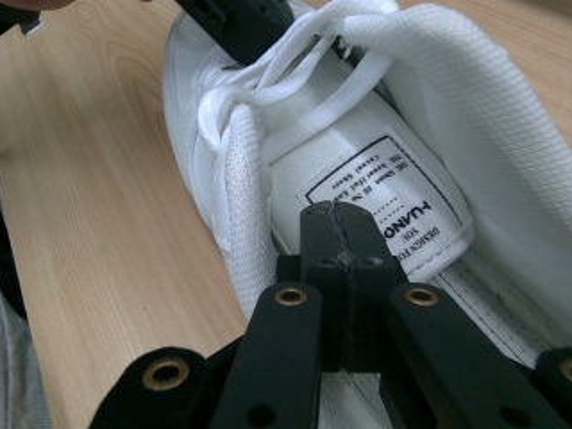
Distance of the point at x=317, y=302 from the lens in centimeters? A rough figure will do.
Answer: ~7 cm
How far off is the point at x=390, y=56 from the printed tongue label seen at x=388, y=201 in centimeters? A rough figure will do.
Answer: ~4 cm
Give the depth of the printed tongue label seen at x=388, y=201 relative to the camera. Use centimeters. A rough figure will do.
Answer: ~12 cm
